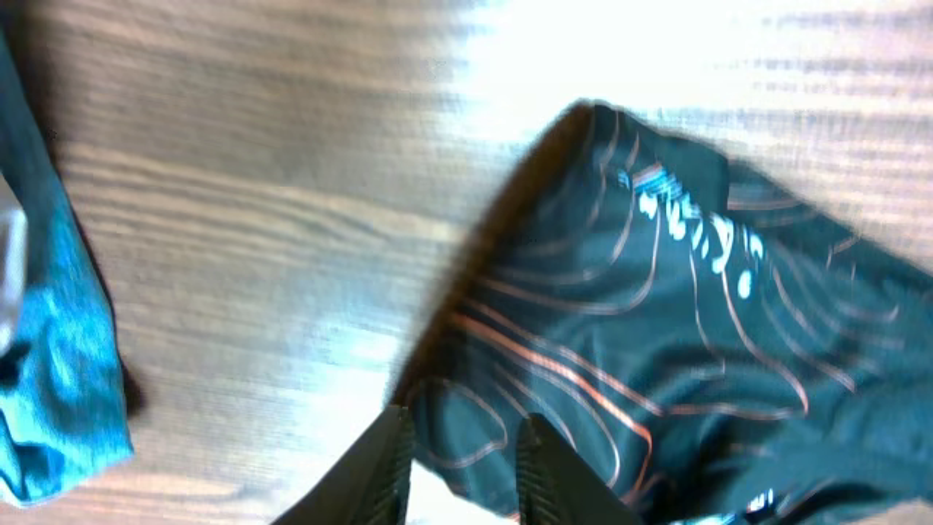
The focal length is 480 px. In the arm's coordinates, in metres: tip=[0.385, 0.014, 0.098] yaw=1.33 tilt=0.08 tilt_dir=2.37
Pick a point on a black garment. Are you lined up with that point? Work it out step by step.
Black garment: at (681, 315)
Going straight down, the gripper lands at: (455, 247)
Offset right in the picture ≈ 0.075 m
Offset up in the picture ≈ -0.009 m
Picture right, in the arm's axes = (cos(yaw), sin(yaw)) = (cos(1.33), sin(1.33)) = (0.238, 0.971)
Picture up, in the arm's axes = (-sin(yaw), cos(yaw)) = (-0.971, 0.238)
Move = offset right × picture right + offset up × picture up = 0.075 × (0.238, 0.971) + (-0.009) × (-0.971, 0.238) = (0.027, 0.071) m
Target = tip + move = (0.385, 0.014) + (0.027, 0.071) = (0.412, 0.085) m
Distance to move = √(0.027² + 0.071²) = 0.076 m
Lined up (within 0.02 m)? 0.076 ≥ 0.02, so no
